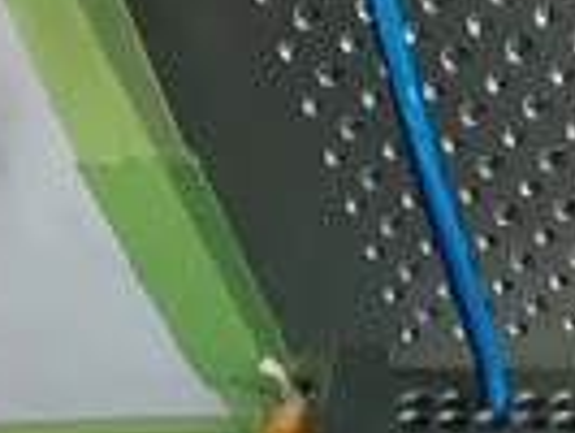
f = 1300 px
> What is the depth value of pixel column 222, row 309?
Approximately 48.0 centimetres
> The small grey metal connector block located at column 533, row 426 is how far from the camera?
Approximately 12.0 centimetres
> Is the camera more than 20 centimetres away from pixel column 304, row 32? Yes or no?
Yes
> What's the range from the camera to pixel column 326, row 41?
Approximately 38.9 centimetres
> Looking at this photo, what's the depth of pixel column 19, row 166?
Approximately 46.3 centimetres
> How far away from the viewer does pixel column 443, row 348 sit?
Approximately 46.1 centimetres
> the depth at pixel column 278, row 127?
Approximately 41.7 centimetres
